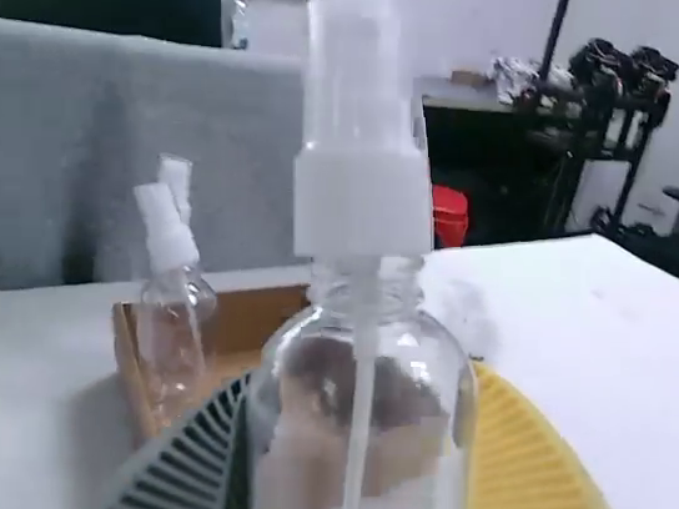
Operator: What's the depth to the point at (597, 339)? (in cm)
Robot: Roughly 49.9cm.
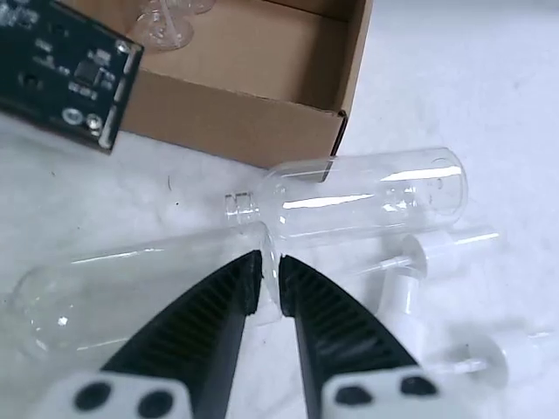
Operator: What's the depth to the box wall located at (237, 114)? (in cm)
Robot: Roughly 18.0cm.
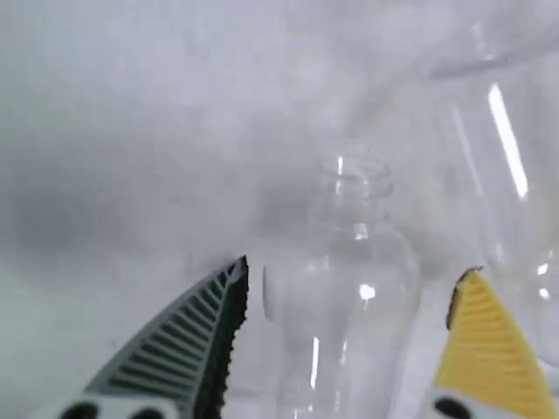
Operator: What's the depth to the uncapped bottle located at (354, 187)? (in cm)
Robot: Roughly 12.1cm.
